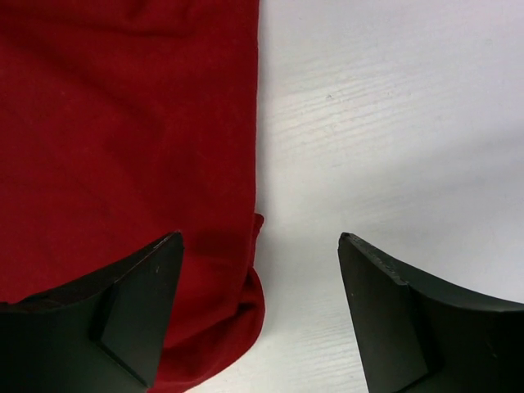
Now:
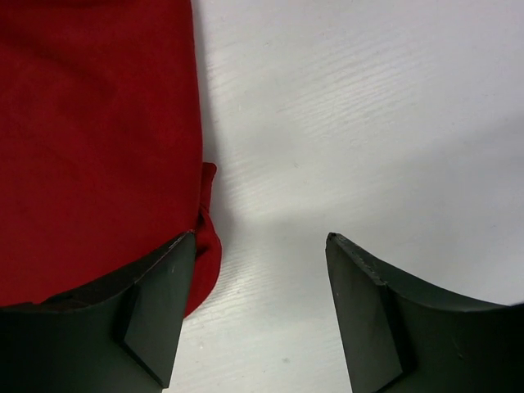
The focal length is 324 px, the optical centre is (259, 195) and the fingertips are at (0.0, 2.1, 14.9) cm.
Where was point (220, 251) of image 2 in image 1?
[264, 306]
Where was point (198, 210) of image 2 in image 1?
[247, 271]
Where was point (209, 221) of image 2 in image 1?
[255, 276]
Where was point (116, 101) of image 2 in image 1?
[166, 142]
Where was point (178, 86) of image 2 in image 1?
[236, 132]
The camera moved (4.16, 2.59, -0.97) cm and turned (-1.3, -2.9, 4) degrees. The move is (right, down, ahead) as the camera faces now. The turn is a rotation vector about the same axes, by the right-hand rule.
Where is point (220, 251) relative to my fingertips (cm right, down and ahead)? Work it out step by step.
Same point in image 1: (264, 306)
Lens distortion: small
Corrected for the turn = (264, 306) rotated by (1.3, 2.9, -4) degrees = (288, 297)
Disparity in x = 288 − 220 = 68 px
Pixels from centre = 288 − 259 = 29 px
Depth = (focal length × move right − pixels from centre × move ahead) / disparity = (324 × 4.16 − 29 × (-0.97)) / 68 = (1347.84 − (-28.13)) / 68 = 1375.97 / 68 = 20.2 cm
Right of the camera = (x − centre x) × depth / focal length = (220 − 259) × 20.2 / 324 = -2.4 cm
Down from the camera = (y − centre y) × depth / focal length = (251 − 195) × 20.2 / 324 = 3.5 cm
Offset = (right, down, depth) − fingertips = (-2.4, 3.5, 20.2) − (0.0, 2.1, 14.9) = (-2.4, 1.4, 5.3) cm
Between the fingers? no
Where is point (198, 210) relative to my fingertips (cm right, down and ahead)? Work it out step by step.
Same point in image 1: (247, 271)
Lens distortion: small
Corrected for the turn = (247, 271) rotated by (1.3, 2.9, -4) degrees = (268, 263)
Disparity in x = 268 − 198 = 70 px
Pixels from centre = 268 − 259 = 9 px
Depth = (focal length × move right − pixels from centre × move ahead) / disparity = (324 × 4.16 − 9 × (-0.97)) / 70 = (1347.84 − (-8.73)) / 70 = 1356.57 / 70 = 19.4 cm
Right of the camera = (x − centre x) × depth / focal length = (198 − 259) × 19.4 / 324 = -3.7 cm
Down from the camera = (y − centre y) × depth / focal length = (210 − 195) × 19.4 / 324 = 0.9 cm
Offset = (right, down, depth) − fingertips = (-3.7, 0.9, 19.4) − (0.0, 2.1, 14.9) = (-3.7, -1.2, 4.5) cm
Between the fingers? no
